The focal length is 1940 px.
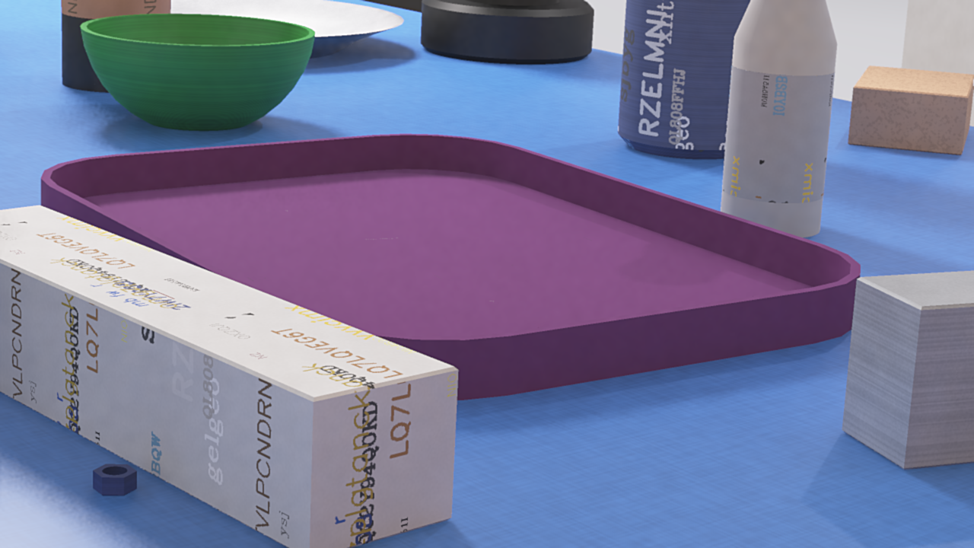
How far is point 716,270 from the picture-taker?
0.735 m

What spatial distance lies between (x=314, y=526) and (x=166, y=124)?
53.9 cm

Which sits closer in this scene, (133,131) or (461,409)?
(461,409)

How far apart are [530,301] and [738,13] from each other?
1.027 ft

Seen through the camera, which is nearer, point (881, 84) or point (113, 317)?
point (113, 317)

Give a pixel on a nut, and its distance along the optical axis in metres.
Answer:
(114,479), 0.492 metres

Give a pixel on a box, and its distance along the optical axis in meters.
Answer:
(911, 109), 1.005 meters

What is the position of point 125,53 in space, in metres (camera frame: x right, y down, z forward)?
(-0.174, -0.106, 0.936)

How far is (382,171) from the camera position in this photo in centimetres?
88.2

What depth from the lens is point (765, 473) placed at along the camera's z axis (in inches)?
20.93

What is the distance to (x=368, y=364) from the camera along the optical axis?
476mm

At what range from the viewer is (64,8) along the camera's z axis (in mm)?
1068

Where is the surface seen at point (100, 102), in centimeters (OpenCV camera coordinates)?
(-20.6, -9.1, 103.6)

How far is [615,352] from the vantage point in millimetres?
607

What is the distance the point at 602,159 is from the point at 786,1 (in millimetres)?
184

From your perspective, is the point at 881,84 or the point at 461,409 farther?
the point at 881,84

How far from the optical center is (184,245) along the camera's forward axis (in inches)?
28.87

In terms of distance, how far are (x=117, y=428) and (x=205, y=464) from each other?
0.042 meters

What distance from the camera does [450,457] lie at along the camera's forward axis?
48.3 cm
